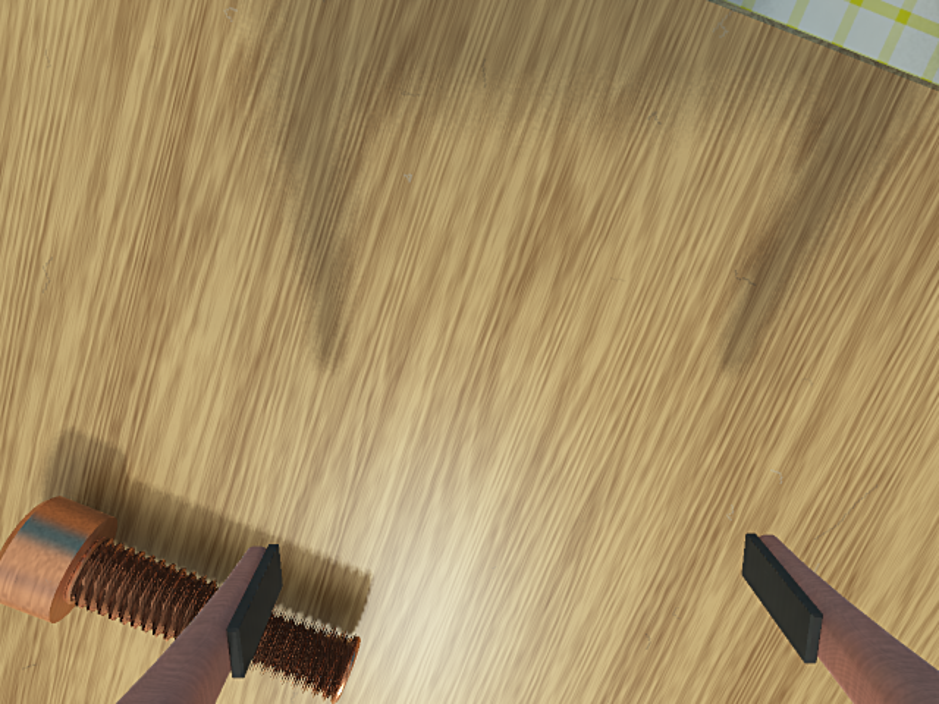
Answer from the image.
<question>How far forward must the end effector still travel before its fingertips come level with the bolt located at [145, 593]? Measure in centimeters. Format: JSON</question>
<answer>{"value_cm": 2.9}</answer>
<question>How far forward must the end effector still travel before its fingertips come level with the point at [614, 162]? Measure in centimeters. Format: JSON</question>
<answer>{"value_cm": 4.8}</answer>
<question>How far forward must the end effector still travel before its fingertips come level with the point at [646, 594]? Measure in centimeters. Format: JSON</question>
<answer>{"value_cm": 4.5}</answer>
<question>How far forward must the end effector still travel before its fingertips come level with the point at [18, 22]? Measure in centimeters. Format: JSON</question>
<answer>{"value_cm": 5.4}</answer>
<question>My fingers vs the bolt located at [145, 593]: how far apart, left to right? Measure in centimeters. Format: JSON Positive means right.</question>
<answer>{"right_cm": -10.0}</answer>
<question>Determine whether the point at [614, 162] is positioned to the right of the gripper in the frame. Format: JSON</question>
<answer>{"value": true}</answer>
